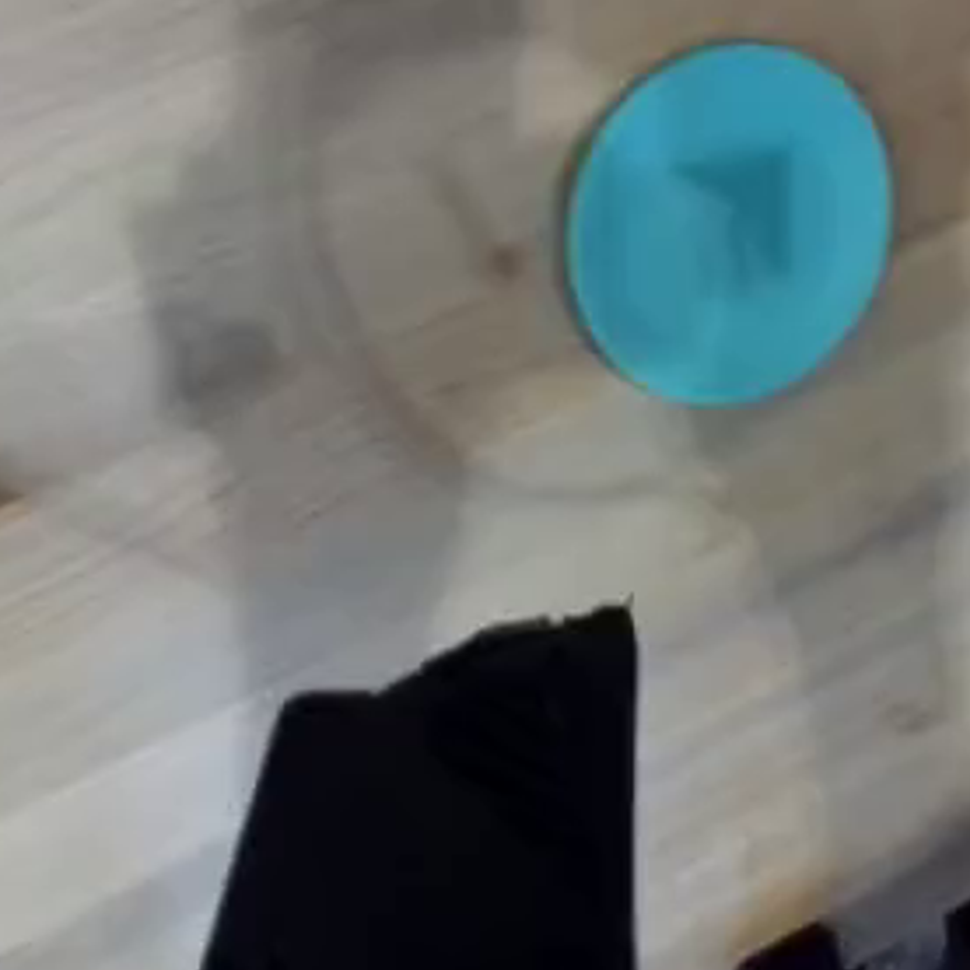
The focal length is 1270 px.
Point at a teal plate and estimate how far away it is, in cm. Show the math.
Position in the image: (730, 222)
Endpoints: (726, 43), (726, 404)
Span in pixels = 404 − 43 = 361 px
Real span ≈ 11.4 cm
Distance = focal length × real span ÷ span in pixels = 1270 × 11.4 ÷ 361 = 40.1 cm
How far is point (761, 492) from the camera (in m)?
0.463
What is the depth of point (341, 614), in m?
0.420
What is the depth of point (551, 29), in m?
0.374
